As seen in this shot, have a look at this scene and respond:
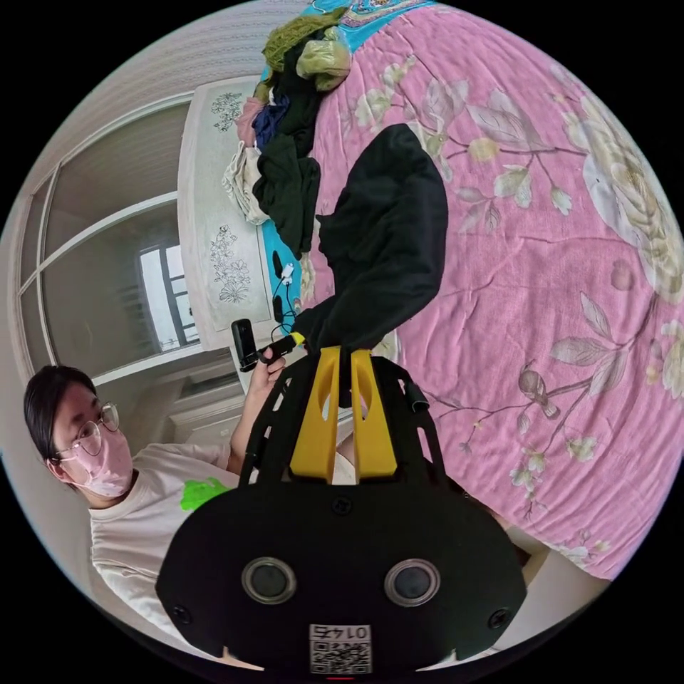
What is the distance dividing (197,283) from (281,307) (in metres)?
0.637

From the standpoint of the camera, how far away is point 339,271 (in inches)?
18.88

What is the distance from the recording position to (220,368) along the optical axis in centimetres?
363.5

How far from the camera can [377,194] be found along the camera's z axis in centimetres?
26.4

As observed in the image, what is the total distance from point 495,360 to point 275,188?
0.860 metres

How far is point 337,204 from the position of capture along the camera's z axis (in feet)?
1.186

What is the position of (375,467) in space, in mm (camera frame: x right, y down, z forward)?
(11, 40, 59)

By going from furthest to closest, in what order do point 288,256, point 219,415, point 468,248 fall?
1. point 219,415
2. point 288,256
3. point 468,248

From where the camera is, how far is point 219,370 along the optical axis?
360.1 cm

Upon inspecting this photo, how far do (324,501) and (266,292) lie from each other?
1.426 m

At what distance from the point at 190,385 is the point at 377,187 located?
4.390 meters

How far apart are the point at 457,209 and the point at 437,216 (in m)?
0.040

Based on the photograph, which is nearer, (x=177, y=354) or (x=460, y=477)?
(x=460, y=477)

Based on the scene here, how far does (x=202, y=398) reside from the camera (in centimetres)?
289.8

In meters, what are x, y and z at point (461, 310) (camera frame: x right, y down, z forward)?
(0.170, -0.054, 0.254)

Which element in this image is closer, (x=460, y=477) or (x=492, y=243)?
(x=492, y=243)

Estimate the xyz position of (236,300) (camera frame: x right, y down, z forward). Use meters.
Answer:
(-0.735, -0.327, 1.236)

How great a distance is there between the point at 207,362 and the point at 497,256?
456.9 centimetres

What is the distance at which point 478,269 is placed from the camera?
0.214 meters

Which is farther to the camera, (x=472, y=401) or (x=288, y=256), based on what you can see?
(x=288, y=256)

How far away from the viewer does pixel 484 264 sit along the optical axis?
0.205 meters

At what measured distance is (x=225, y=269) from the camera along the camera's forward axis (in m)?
1.137

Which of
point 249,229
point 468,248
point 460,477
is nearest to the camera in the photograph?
point 468,248
